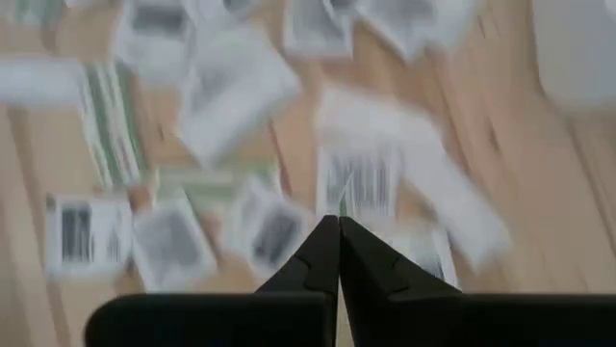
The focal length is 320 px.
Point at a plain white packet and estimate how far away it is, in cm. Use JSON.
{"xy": [243, 85], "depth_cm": 21.6}
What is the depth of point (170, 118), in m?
0.214
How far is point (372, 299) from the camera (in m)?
0.068
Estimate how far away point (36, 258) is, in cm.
20.7
